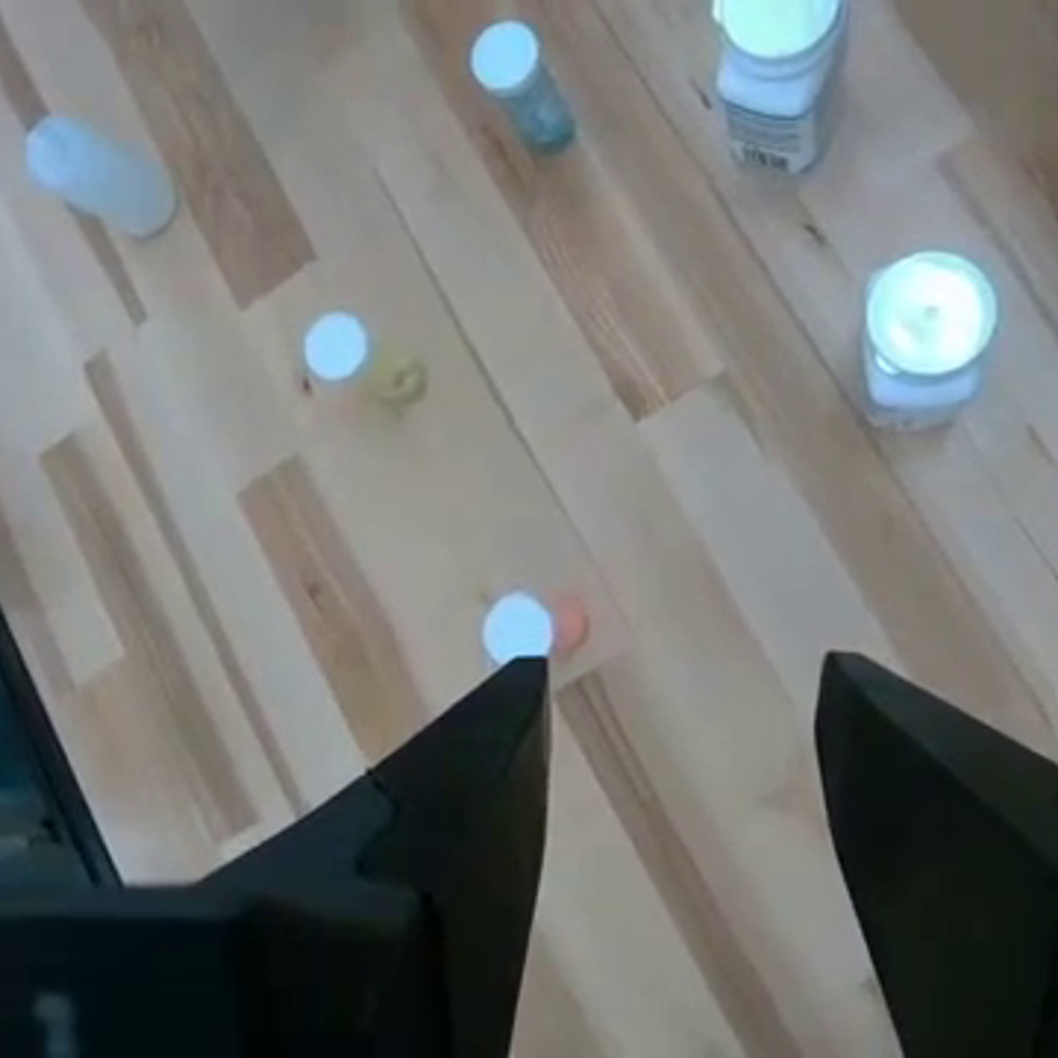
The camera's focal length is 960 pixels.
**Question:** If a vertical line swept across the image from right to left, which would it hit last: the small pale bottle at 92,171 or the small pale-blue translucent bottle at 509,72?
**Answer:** The small pale bottle

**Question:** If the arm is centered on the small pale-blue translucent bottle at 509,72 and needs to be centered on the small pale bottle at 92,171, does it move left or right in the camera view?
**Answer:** Left

